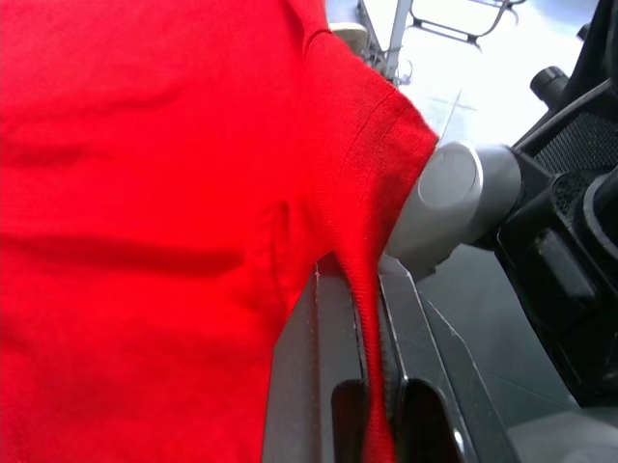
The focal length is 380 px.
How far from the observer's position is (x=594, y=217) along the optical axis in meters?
0.226

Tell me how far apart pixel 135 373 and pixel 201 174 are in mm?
75

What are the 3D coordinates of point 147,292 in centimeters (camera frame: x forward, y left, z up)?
(12.4, 5.3, -2.1)

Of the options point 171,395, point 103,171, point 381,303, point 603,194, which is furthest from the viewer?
point 603,194

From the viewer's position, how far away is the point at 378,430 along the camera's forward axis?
0.062 meters

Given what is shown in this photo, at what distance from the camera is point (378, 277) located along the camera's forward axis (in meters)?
0.074

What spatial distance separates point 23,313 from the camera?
0.411 feet

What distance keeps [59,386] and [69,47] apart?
0.565 feet

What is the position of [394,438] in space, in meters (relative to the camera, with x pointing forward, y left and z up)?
(0.062, -0.014, -0.034)

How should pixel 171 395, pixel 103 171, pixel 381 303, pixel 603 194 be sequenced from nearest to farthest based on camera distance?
1. pixel 381 303
2. pixel 171 395
3. pixel 103 171
4. pixel 603 194

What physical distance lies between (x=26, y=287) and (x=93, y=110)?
86mm

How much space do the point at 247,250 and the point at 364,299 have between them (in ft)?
0.197

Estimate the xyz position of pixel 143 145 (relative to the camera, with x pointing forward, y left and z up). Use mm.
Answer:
(163, 72, 37)

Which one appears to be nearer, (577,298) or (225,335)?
(225,335)

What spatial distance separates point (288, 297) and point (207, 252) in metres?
0.035

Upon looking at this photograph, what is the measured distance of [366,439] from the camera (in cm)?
6.1

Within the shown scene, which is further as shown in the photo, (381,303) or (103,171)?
(103,171)

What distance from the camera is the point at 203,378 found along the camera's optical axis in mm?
111

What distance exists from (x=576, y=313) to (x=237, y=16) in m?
0.271

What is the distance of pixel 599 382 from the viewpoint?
233mm

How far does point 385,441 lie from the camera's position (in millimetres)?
62

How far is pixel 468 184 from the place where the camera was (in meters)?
0.299

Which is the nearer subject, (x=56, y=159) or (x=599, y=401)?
(x=56, y=159)
